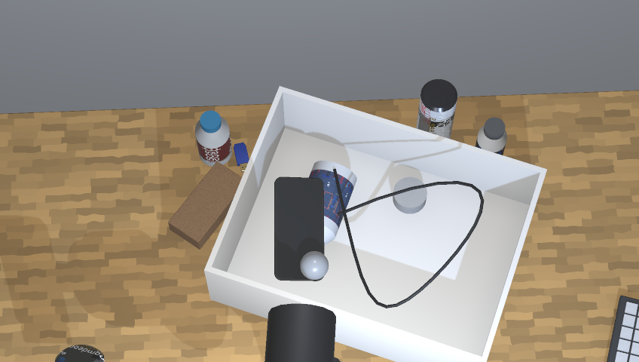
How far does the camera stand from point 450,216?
2.112m

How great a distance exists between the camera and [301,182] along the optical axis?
2.033 meters

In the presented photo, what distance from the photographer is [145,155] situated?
7.079 ft

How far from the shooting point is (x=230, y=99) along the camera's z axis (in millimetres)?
2944

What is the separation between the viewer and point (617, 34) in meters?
2.761

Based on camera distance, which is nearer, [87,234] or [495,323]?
[495,323]

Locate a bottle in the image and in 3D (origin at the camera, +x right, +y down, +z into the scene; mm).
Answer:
(213, 139), at (-153, -61, 2076)

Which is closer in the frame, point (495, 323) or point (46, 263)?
point (495, 323)

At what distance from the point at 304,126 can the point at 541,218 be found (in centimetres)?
37.6

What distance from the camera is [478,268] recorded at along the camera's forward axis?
207.8cm

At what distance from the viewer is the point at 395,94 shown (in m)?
2.954

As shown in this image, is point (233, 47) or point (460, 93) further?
point (460, 93)

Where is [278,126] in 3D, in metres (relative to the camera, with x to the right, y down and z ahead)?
(-0.061, -0.081, 2.116)

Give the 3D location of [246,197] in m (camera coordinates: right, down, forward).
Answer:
(-0.105, 0.023, 2.042)

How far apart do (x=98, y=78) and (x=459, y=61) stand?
2.345 ft

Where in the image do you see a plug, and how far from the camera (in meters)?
(241, 155), 2.147 meters

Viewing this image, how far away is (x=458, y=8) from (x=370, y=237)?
70.7 centimetres

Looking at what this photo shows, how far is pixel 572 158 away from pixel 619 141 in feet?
0.259

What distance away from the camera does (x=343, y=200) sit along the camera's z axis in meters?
2.066
